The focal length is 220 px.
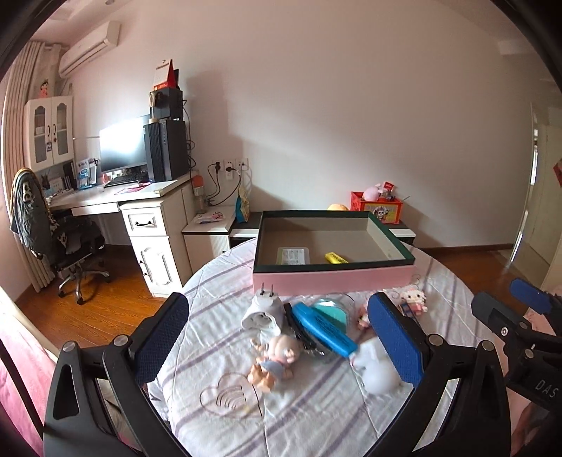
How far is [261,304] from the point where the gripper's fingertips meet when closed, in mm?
142

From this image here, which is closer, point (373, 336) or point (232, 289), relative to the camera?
point (373, 336)

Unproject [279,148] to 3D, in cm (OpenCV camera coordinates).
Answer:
(2.0, -54.6, 134.3)

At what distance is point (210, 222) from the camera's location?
1257 mm

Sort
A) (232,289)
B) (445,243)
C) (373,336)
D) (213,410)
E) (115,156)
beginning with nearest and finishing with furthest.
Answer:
(213,410)
(373,336)
(232,289)
(115,156)
(445,243)

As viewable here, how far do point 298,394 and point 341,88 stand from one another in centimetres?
154.0

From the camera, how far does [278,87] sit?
1.176 metres

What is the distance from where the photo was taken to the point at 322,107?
122.1 cm

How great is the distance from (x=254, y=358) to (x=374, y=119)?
5.014ft

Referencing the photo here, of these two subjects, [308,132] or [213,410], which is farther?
[308,132]

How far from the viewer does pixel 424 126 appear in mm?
1205

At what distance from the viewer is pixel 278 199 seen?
1488 mm

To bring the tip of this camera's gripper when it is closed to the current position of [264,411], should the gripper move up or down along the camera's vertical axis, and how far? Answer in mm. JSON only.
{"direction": "down", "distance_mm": 147}

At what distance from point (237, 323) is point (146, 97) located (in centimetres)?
170.6

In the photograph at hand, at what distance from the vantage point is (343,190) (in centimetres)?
144.2

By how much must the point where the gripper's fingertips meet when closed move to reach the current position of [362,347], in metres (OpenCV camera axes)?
(0.092, 0.089, 0.064)

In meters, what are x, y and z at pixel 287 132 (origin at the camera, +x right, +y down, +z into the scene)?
(0.072, -0.643, 1.298)

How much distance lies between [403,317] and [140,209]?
118.4cm

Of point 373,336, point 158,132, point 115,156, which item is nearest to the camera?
point 373,336

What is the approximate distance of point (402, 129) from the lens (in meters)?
1.234

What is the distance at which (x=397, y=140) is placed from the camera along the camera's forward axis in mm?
1272

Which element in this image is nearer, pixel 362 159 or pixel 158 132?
pixel 158 132

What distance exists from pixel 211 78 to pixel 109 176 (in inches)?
45.12

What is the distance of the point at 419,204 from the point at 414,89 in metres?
0.917

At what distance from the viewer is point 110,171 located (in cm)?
125.1

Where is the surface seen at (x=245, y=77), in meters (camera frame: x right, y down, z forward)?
(-0.203, -1.006, 1.146)

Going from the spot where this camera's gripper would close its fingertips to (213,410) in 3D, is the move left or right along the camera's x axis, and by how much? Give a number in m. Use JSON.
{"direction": "left", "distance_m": 0.064}
